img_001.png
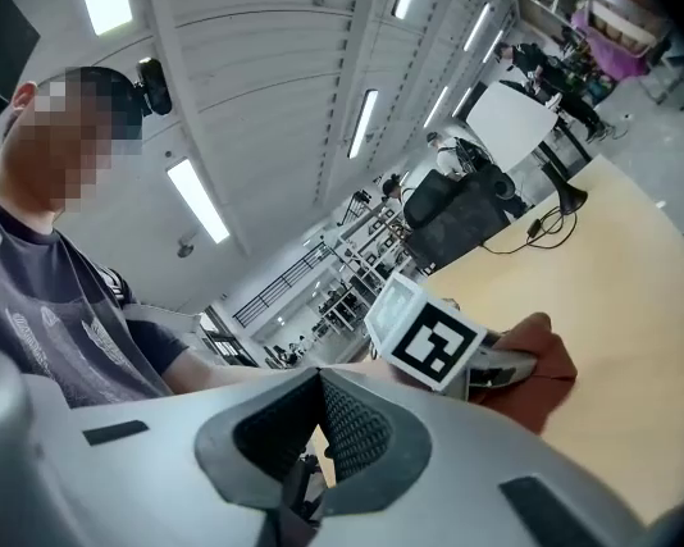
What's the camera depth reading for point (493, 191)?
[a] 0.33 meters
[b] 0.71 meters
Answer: b
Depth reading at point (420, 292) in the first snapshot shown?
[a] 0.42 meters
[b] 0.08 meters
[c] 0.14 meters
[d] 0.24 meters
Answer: c
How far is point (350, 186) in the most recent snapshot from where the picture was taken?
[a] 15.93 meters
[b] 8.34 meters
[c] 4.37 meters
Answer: c
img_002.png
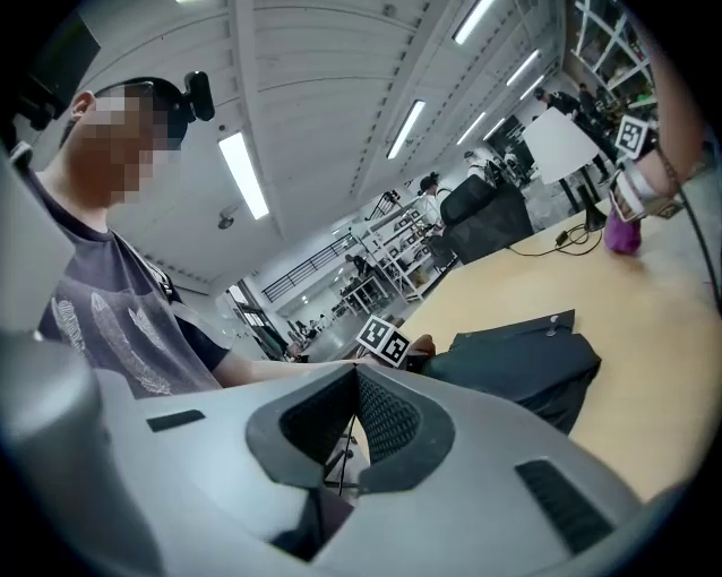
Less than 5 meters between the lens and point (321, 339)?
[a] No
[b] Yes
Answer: b
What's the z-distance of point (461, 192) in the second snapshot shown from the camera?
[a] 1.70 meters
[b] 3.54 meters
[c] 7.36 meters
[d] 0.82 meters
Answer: d
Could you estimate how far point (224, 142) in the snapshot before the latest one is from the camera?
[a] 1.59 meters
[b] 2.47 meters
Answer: a
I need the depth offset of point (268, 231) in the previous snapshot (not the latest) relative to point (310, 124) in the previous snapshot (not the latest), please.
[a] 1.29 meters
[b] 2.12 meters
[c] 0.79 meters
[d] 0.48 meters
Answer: a
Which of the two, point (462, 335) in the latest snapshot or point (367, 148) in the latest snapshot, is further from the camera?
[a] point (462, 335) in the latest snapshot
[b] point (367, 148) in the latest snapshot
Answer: b
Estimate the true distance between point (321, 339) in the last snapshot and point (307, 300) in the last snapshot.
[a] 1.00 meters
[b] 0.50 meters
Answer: a
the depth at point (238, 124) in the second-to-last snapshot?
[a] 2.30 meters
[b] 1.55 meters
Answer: b
